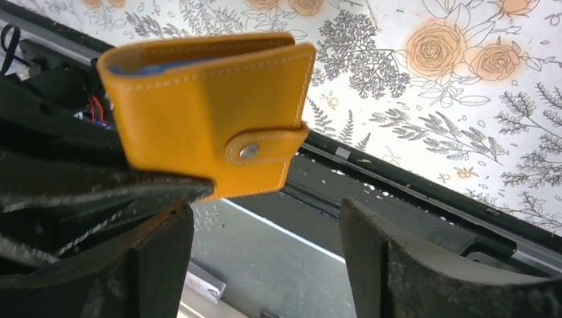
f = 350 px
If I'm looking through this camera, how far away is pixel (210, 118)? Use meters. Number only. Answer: 0.138
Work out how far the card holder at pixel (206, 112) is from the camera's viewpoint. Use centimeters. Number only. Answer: 13.5
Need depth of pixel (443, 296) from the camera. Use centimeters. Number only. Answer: 6.3
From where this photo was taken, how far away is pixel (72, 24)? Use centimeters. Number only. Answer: 40.8
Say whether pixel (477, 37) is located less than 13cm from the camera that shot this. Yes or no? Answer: no
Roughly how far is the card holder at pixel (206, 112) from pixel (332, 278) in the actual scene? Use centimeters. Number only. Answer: 37.6
